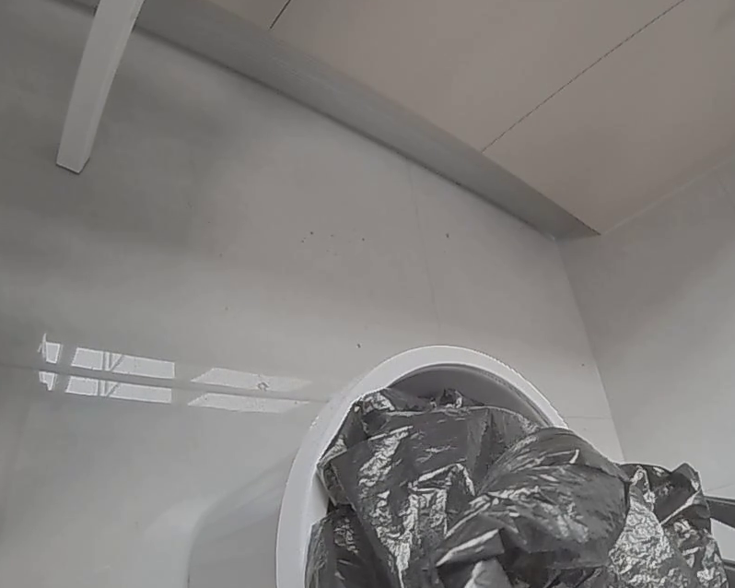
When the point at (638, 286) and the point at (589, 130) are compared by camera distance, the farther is the point at (638, 286).
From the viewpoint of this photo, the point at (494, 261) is 85.7 centimeters away.
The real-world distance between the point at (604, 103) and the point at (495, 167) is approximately 24.2 centimeters.
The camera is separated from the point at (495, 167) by 86.2 centimeters.
